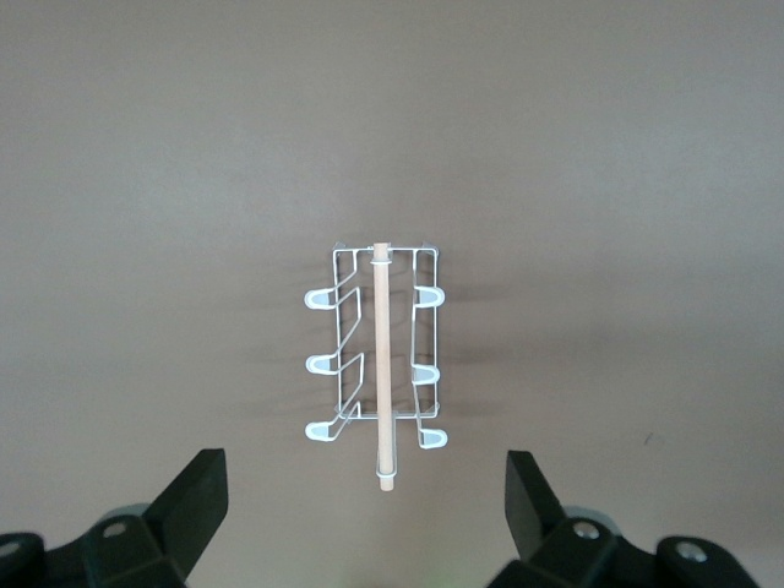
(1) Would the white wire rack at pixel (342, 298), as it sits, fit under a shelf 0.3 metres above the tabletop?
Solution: Yes
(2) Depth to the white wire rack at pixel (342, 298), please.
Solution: About 0.616 metres
